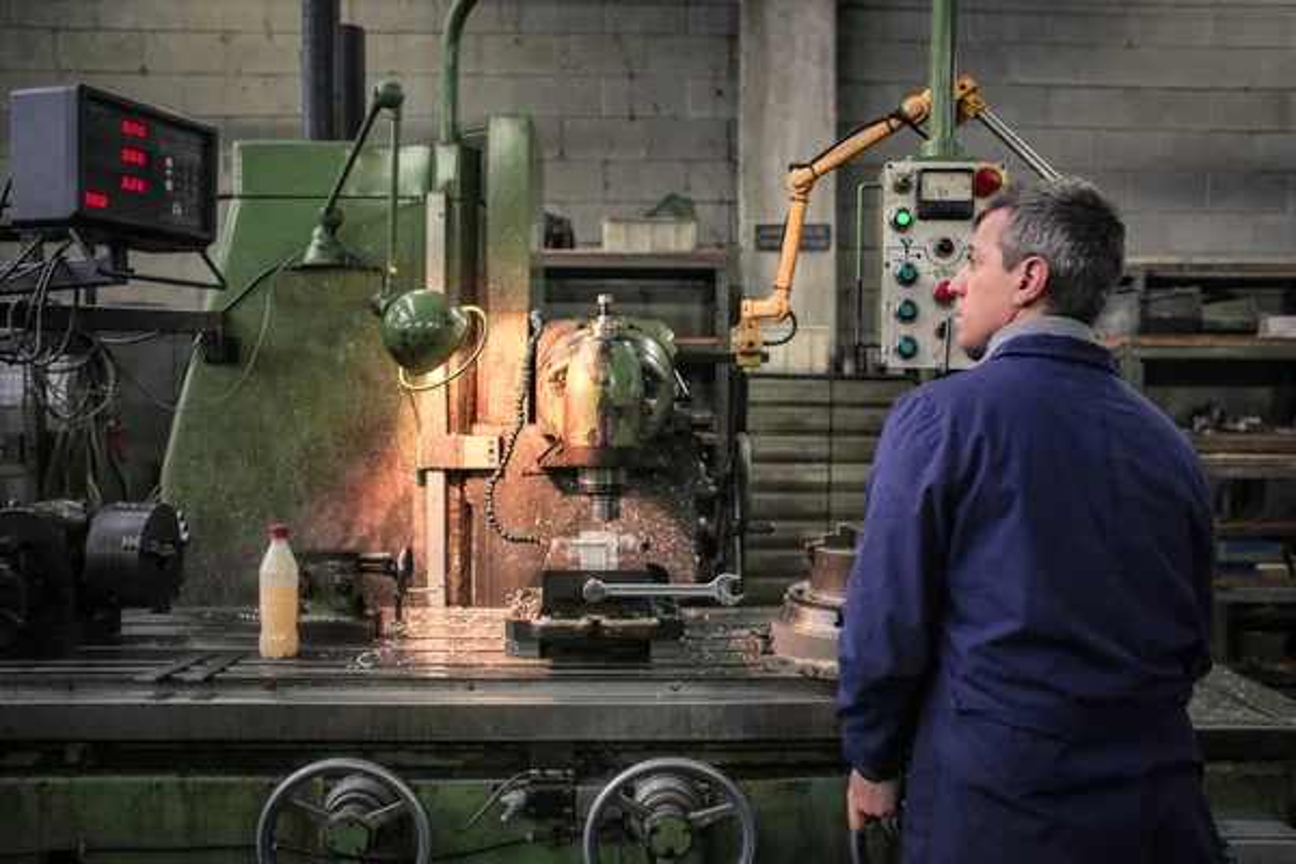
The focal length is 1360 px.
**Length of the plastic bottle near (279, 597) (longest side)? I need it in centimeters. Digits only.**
25

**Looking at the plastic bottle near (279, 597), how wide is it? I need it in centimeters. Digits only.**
7

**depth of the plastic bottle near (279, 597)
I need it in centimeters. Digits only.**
258

